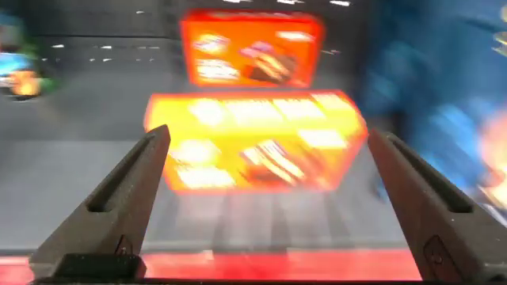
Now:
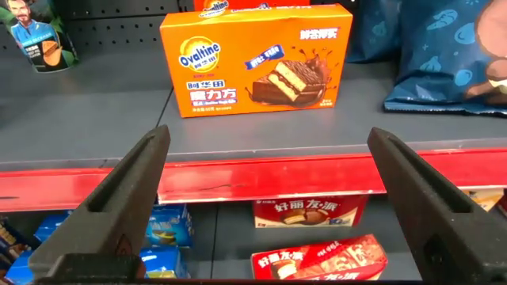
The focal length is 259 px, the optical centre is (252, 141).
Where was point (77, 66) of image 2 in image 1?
[56, 91]
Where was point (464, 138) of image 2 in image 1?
hidden
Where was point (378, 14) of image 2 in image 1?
[382, 71]
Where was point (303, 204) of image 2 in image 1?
hidden
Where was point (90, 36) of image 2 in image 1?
[69, 53]
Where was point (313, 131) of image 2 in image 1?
[306, 219]
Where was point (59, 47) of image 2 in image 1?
[35, 76]
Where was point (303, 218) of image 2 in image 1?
hidden
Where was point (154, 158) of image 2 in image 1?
on the gripper
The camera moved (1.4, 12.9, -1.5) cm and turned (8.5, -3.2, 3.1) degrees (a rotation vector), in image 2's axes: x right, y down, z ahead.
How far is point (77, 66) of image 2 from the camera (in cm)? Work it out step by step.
In image 1: (56, 91)
Lens distortion: small
Corrected for the turn = (56, 91) rotated by (-8.5, 3.2, -3.1) degrees = (79, 141)
Parallax in y = 141 - 66 = 75 px
Pixels from centre = 141 - 141 = 0 px
Depth = (focal length * move down - pixels from centre * move ahead) / parallax = (259 * 12.9 - 0 * (-1.5)) / 75 = (3341.1 - 0) / 75 = 3341.1 / 75 = 44.5 cm
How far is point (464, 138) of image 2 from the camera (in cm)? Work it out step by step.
In image 1: hidden, so can't triangulate
Depth ~ 24.6 cm
